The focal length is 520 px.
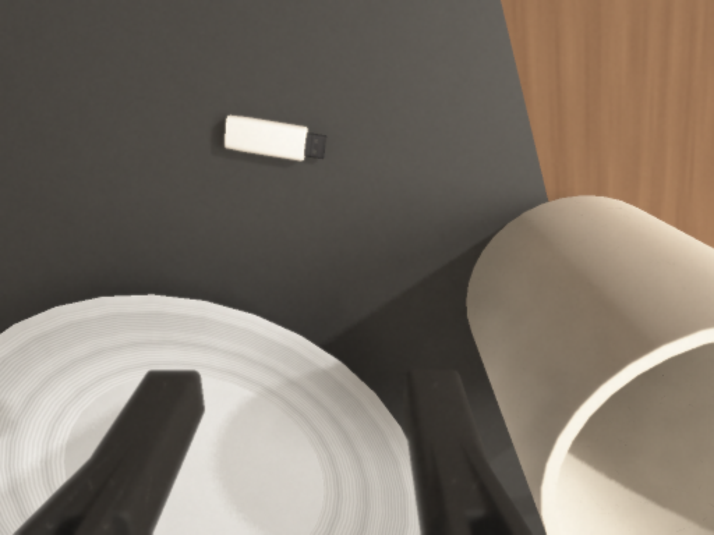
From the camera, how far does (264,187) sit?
0.621 ft

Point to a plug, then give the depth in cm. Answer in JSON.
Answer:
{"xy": [272, 138], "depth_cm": 17.6}

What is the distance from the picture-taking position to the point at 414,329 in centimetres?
20.9

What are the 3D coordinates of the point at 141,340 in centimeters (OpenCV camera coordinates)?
(-8.3, 2.8, 19.9)

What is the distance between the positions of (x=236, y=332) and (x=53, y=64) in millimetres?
111

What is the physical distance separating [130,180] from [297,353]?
88 mm

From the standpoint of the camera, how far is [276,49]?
0.564 feet

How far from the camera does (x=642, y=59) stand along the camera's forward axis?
170 millimetres

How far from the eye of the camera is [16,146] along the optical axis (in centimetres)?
18.6

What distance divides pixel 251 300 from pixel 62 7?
0.388 ft

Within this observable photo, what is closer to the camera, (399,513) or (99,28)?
(99,28)

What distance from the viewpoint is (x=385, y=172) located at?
18.6 centimetres

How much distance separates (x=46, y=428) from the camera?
0.731 ft

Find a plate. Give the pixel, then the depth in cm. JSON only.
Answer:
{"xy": [251, 438], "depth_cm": 22.6}

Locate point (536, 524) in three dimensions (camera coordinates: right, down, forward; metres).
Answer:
(0.085, 0.122, 0.244)

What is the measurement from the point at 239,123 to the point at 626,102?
13.1 centimetres

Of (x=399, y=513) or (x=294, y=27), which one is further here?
(x=399, y=513)

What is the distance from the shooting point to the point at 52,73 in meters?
0.177

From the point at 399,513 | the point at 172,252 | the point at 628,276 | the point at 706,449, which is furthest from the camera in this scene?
the point at 399,513

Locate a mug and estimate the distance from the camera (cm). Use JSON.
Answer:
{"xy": [582, 340], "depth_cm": 11.6}
